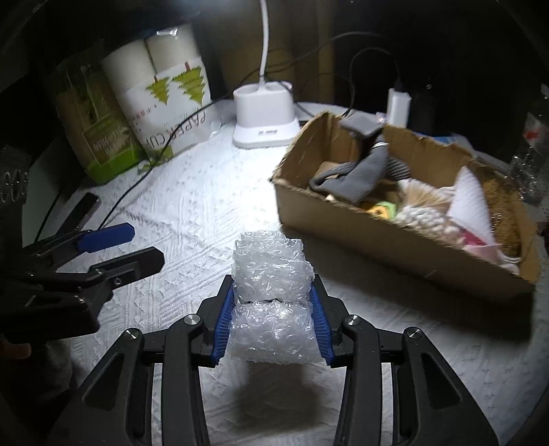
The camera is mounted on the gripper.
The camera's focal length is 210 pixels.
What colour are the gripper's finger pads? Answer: Blue
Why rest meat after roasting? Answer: Resting lets the juices settle so the meat stays moist when it is cut.
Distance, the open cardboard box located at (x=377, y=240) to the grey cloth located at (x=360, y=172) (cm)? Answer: 6 centimeters.
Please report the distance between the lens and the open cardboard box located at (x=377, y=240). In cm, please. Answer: 14 centimeters.
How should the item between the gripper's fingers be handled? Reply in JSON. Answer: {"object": "bubble-wrapped item", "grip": "gentle, around the middle", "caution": "may be fragile, so avoid squeezing hard or dropping it"}
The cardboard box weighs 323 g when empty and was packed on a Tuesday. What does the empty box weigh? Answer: The empty box weighs 323 g.
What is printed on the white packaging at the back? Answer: It has green Christmas trees printed on it.
